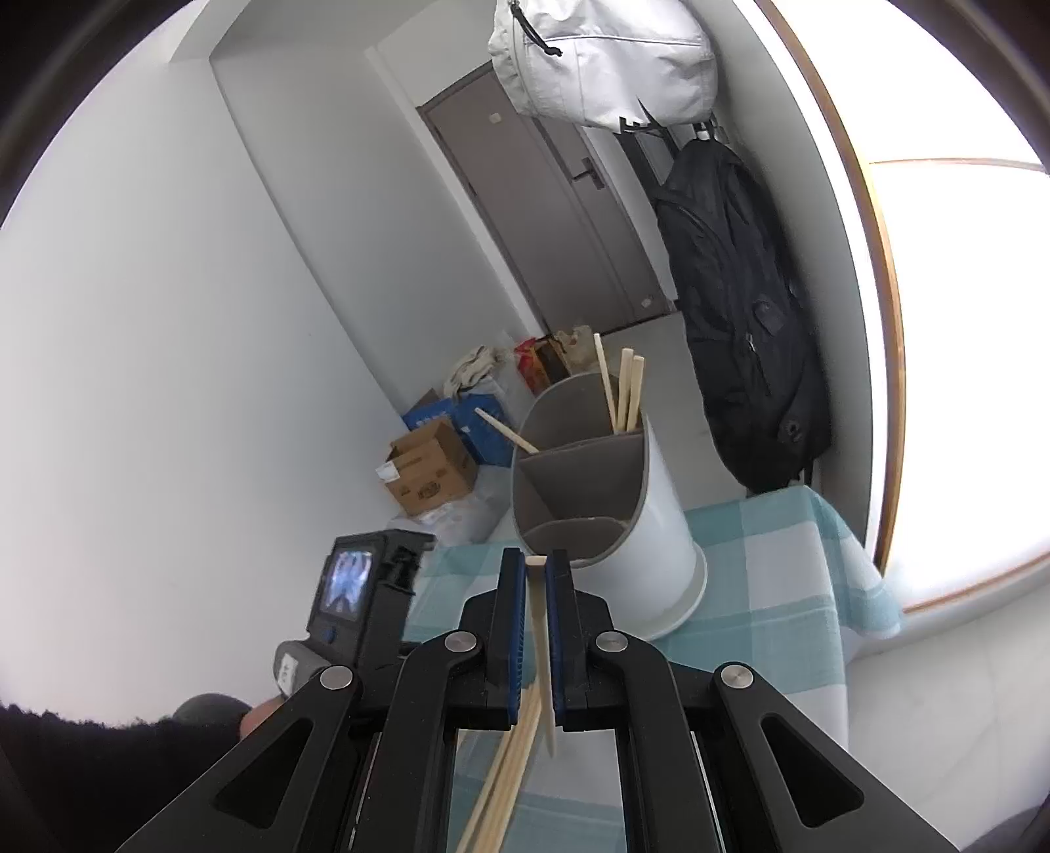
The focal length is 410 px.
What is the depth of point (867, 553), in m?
0.316
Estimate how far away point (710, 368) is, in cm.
44.3
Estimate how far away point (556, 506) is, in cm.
31.5
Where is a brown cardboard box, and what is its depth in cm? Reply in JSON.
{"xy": [428, 469], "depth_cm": 126.9}
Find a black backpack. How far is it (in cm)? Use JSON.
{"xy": [749, 336], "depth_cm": 37.8}
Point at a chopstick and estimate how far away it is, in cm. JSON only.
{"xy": [516, 436], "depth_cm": 30.9}
